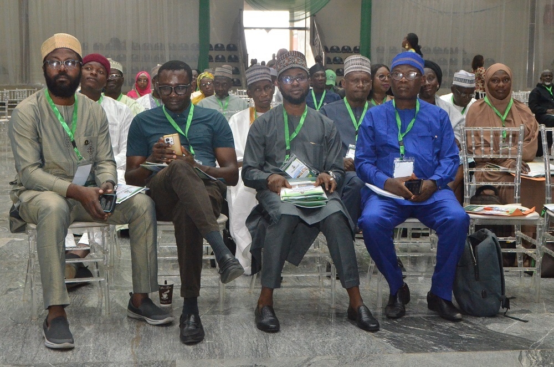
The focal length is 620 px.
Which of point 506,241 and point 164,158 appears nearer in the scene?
point 164,158

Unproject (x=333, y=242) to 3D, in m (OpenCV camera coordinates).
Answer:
(0.31, 0.32, 3.35)

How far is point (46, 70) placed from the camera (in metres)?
3.36

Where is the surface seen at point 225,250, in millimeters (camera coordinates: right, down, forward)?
(-257, 338, 3113)

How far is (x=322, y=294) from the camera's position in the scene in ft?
12.8

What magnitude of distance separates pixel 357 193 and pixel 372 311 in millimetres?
795

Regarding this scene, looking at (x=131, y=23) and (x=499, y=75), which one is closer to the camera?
(x=499, y=75)

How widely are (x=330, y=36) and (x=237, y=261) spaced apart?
16.1m

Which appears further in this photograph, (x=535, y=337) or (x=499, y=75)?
(x=499, y=75)

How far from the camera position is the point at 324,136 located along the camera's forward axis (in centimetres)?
376

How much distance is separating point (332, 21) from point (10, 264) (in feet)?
50.5

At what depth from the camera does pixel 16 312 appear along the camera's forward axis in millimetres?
3436

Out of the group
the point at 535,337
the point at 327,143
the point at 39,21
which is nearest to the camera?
the point at 535,337

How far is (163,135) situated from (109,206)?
0.62 m

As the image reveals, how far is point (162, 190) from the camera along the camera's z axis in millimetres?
3316

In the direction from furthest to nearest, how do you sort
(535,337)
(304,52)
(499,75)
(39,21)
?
(304,52) → (39,21) → (499,75) → (535,337)

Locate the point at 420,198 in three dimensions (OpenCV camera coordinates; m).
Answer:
(0.82, 0.08, 3.55)

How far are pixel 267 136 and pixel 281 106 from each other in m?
0.24

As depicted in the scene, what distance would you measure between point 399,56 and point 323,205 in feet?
3.63

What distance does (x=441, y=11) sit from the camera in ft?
53.5

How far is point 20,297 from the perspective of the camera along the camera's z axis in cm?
372

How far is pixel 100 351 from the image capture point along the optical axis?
2922mm

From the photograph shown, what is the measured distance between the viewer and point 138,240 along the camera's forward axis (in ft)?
10.9
